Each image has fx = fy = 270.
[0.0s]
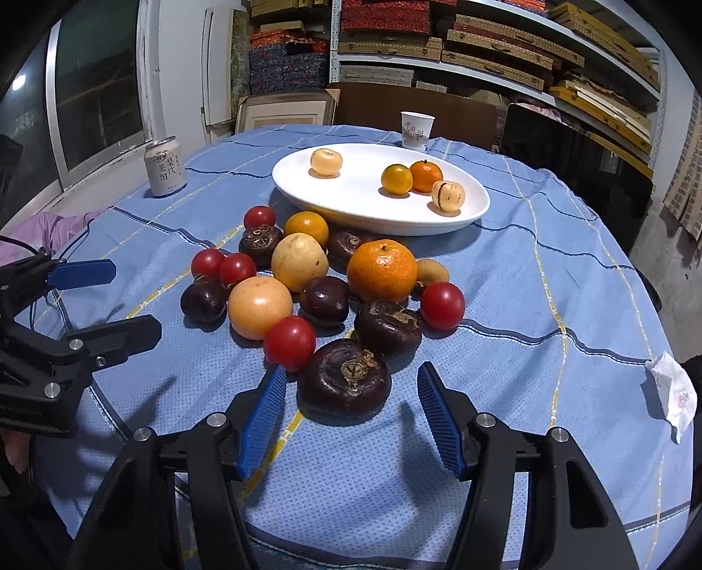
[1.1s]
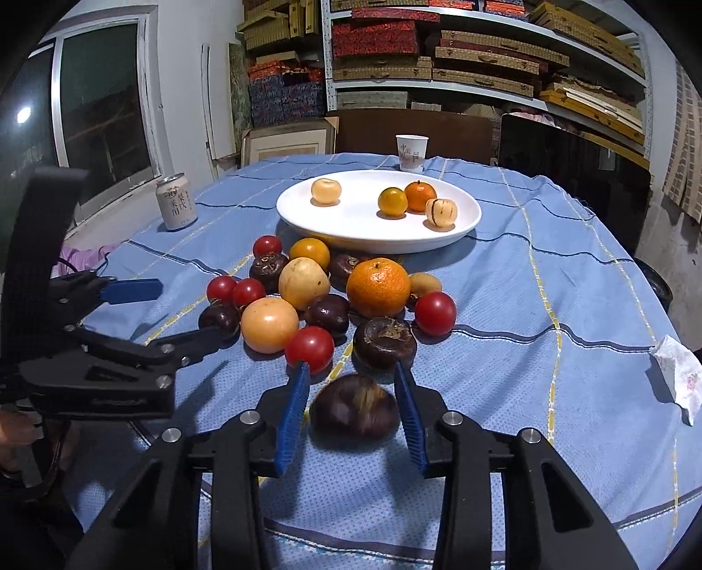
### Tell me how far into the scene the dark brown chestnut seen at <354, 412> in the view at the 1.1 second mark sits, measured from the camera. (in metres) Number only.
0.119

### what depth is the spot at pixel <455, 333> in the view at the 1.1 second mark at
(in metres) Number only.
0.187

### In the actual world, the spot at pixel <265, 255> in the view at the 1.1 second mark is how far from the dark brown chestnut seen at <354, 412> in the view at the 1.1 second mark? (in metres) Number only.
0.180

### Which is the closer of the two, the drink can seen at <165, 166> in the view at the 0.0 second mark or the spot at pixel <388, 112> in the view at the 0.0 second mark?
drink can seen at <165, 166> in the view at the 0.0 second mark

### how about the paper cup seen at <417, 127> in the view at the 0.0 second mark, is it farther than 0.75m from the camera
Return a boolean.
False

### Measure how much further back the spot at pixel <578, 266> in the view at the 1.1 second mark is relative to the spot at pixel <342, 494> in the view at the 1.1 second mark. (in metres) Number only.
0.134

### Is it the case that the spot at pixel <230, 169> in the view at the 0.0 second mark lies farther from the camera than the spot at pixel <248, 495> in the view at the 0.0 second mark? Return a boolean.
True

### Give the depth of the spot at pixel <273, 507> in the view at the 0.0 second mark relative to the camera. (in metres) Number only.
0.093

